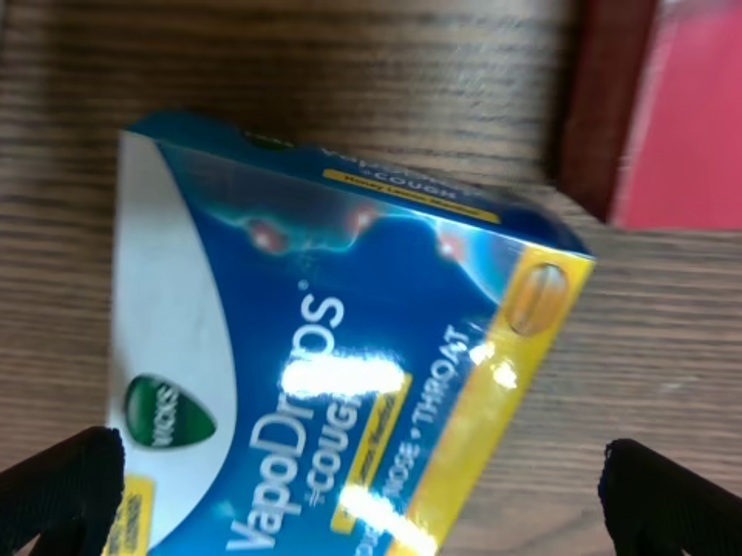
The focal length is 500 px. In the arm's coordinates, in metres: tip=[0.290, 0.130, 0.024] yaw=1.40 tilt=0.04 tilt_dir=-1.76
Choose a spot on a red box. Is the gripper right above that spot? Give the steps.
Red box: at (710, 124)
Going straight down, the gripper lands at: (357, 427)
Gap right in the image ~ 0.050 m
Gap up in the image ~ 0.061 m
Image right, in the arm's axes = (cos(yaw), sin(yaw)) = (cos(1.40), sin(1.40)) = (0.170, 0.985)
Image up, in the arm's axes = (-sin(yaw), cos(yaw)) = (-0.985, 0.170)
Move = gap right * image right + gap up * image up = 0.050 * (0.170, 0.985) + 0.061 * (-0.985, 0.170) = (-0.052, 0.060) m
New position = tip + move = (0.290, 0.130) + (-0.052, 0.060) = (0.238, 0.190) m
Length of the move = sqrt((-0.052)**2 + 0.060**2) = 0.079 m
Lined up (within 0.02 m)? 0.079 >= 0.02, so no
